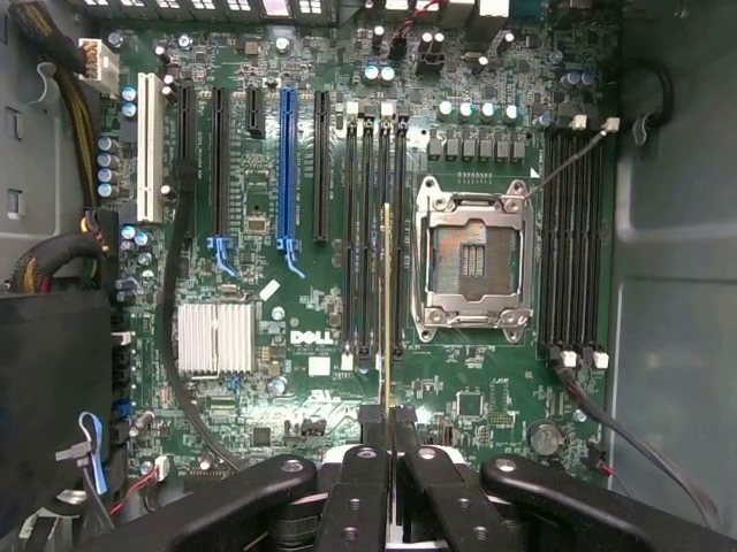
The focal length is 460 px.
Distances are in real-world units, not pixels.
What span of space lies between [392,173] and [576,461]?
22.4 cm

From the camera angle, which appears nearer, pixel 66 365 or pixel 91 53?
pixel 66 365

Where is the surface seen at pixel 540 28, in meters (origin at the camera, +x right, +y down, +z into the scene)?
(0.110, -0.161, 0.284)

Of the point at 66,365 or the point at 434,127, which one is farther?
the point at 434,127

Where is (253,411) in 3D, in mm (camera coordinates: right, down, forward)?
(-72, 82, 287)

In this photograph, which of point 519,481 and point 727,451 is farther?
point 727,451

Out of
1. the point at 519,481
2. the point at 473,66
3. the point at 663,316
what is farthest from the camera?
the point at 473,66

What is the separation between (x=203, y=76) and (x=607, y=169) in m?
0.261

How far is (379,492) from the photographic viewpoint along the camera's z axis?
0.089 m

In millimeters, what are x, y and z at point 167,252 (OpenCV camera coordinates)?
(-124, -18, 281)

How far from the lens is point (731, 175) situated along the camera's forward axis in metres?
0.207

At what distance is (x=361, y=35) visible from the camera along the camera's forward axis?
0.280m

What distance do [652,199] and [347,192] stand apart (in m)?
0.180

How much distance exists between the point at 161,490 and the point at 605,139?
14.24 inches

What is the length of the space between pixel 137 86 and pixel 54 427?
7.82 inches

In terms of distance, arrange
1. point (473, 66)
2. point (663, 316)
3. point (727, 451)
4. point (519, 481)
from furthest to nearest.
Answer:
1. point (473, 66)
2. point (663, 316)
3. point (727, 451)
4. point (519, 481)

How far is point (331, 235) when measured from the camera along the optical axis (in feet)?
0.932

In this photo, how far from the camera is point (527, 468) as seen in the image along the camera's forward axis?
0.329 ft

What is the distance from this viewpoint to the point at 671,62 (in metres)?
0.244

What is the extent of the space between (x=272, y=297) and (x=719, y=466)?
0.815ft

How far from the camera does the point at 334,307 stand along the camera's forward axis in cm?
28.6

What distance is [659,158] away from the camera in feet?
0.842

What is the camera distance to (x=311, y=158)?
0.922 feet
